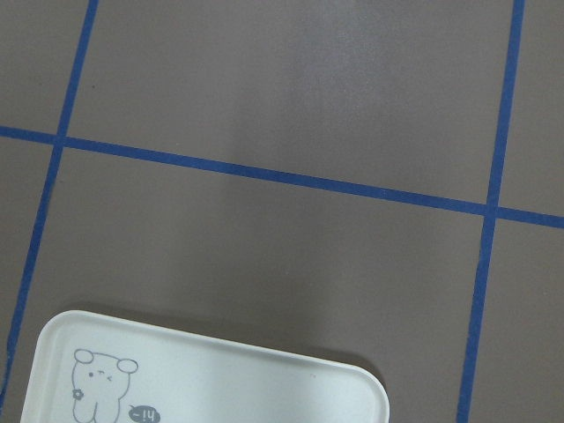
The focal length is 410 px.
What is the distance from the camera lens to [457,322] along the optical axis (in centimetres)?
35.3

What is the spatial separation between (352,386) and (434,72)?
0.291 m

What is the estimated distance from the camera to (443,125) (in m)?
0.369

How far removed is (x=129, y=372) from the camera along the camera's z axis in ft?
1.193

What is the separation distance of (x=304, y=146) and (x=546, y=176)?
0.710 feet

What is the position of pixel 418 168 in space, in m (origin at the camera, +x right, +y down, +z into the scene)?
(0.123, -0.037, 0.367)

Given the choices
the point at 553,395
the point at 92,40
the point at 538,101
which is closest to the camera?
the point at 553,395

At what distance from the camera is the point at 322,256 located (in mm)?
366

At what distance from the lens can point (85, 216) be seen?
15.08 inches

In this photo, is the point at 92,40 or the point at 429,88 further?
the point at 92,40

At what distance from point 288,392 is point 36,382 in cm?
22.6

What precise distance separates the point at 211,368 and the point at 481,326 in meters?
0.238

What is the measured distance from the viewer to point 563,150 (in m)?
0.360

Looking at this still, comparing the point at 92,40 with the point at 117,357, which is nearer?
the point at 117,357

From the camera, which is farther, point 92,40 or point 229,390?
point 92,40

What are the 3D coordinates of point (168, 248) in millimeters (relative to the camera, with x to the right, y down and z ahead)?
(-105, 35, 375)

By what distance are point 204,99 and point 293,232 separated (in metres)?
0.152

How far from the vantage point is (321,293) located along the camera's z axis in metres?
0.363

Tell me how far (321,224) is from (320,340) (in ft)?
0.338

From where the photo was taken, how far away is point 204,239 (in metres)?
0.374

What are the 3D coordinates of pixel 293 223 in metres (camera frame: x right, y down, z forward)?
(0.010, 0.012, 0.370)

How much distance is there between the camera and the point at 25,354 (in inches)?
14.76

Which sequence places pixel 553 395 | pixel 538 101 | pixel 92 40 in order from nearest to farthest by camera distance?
1. pixel 553 395
2. pixel 538 101
3. pixel 92 40
